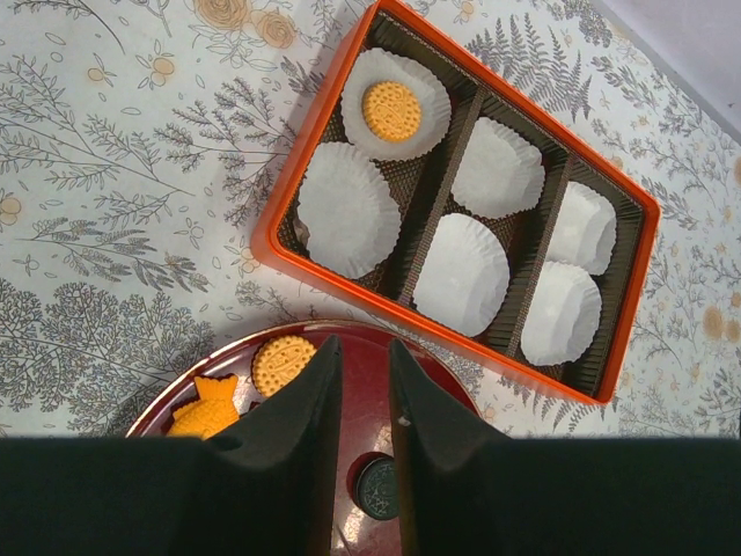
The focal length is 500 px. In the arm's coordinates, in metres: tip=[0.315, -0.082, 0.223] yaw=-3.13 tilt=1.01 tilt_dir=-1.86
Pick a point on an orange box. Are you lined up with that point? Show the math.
Orange box: pixel (394, 29)
Going straight down, the gripper lands at: (234, 329)
Offset right in the picture ≈ 0.104 m
Offset up in the picture ≈ 0.222 m
Picture right, in the arm's axes = (cos(yaw), sin(yaw)) = (cos(-3.13), sin(-3.13)) = (-1.000, -0.012)
Picture up, in the arm's axes = (-sin(yaw), cos(yaw)) = (0.012, -1.000)
Move = offset right × picture right + offset up × picture up = 0.104 × (-1.000, -0.012) + 0.222 × (0.012, -1.000) = (-0.101, -0.223) m
Goal = tip + move = (0.315, -0.082) + (-0.101, -0.223) = (0.214, -0.305) m
Length of the move = √((-0.101)² + (-0.223)²) = 0.245 m
Lined up (within 0.02 m)? 0.245 ≥ 0.02, so no
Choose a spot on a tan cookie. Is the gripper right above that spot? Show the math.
Tan cookie: pixel (390, 104)
Going straight down, the gripper lands at: (234, 329)
Offset right in the picture ≈ 0.112 m
Offset up in the picture ≈ 0.175 m
Picture right, in the arm's axes = (cos(yaw), sin(yaw)) = (cos(-3.13), sin(-3.13)) = (-1.000, -0.012)
Picture up, in the arm's axes = (-sin(yaw), cos(yaw)) = (0.012, -1.000)
Move = offset right × picture right + offset up × picture up = 0.112 × (-1.000, -0.012) + 0.175 × (0.012, -1.000) = (-0.110, -0.176) m
Goal = tip + move = (0.315, -0.082) + (-0.110, -0.176) = (0.205, -0.258) m
Length of the move = √((-0.110)² + (-0.176)²) = 0.208 m
Lined up (within 0.02 m)? 0.208 ≥ 0.02, so no
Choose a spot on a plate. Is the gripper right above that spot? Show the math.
Plate: pixel (366, 535)
Going straight down, the gripper lands at: (234, 329)
Offset right in the picture ≈ 0.101 m
Offset up in the picture ≈ -0.156 m
Picture right, in the arm's axes = (cos(yaw), sin(yaw)) = (cos(-3.13), sin(-3.13)) = (-1.000, -0.012)
Picture up, in the arm's axes = (-sin(yaw), cos(yaw)) = (0.012, -1.000)
Move = offset right × picture right + offset up × picture up = 0.101 × (-1.000, -0.012) + (-0.156) × (0.012, -1.000) = (-0.103, 0.155) m
Goal = tip + move = (0.315, -0.082) + (-0.103, 0.155) = (0.212, 0.073) m
Length of the move = √((-0.103)² + 0.155²) = 0.186 m
Lined up (within 0.02 m)? 0.186 ≥ 0.02, so no
